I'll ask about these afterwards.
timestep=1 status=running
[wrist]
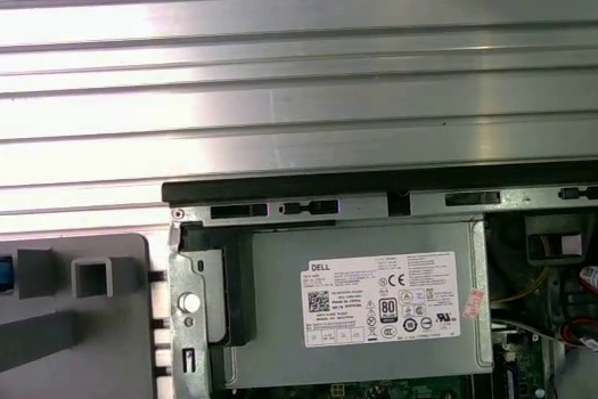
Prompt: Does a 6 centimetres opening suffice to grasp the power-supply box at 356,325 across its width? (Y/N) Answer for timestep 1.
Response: N

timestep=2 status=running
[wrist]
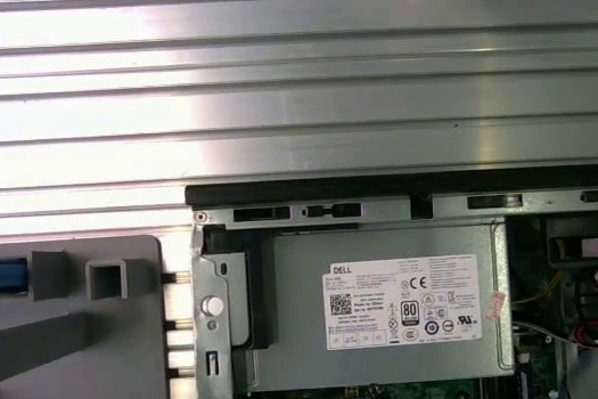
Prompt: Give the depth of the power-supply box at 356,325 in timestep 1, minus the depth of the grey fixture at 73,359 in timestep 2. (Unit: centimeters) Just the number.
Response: -14.4

